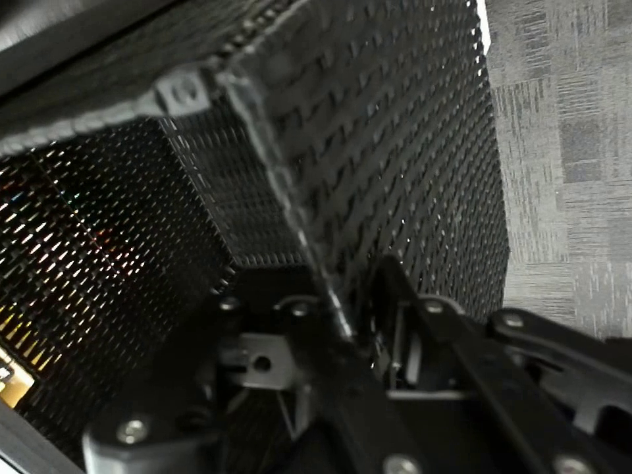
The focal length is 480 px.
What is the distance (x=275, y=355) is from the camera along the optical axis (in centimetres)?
10.7

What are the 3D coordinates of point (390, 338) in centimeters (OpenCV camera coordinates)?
(1.6, 2.2, 10.6)

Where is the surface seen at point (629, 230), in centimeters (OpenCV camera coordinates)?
(88.1, -1.7, 142.8)

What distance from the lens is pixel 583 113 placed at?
1.272 meters

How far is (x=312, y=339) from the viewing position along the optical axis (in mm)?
119

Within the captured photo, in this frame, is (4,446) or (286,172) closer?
(286,172)

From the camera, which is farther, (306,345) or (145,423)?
(306,345)

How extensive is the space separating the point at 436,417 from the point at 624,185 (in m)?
1.498

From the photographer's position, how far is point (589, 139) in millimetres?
1307

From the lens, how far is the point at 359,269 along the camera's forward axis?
0.156m

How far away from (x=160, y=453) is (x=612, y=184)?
153.1 centimetres

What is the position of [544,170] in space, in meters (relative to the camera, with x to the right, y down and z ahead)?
(0.639, -0.186, 1.406)

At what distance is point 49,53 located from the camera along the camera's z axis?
0.247m

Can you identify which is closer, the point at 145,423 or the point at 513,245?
the point at 145,423

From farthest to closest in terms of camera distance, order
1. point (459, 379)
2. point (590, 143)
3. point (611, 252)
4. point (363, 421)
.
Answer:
1. point (611, 252)
2. point (590, 143)
3. point (459, 379)
4. point (363, 421)

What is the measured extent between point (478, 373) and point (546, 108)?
1372 mm

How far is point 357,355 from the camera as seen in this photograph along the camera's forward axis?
0.103 m

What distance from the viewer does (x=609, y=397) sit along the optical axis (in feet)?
0.348

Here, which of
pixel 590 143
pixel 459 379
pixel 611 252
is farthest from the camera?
pixel 611 252

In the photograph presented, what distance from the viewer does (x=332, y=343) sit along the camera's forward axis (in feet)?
0.380

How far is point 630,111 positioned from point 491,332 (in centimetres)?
135.4

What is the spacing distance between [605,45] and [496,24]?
0.244m
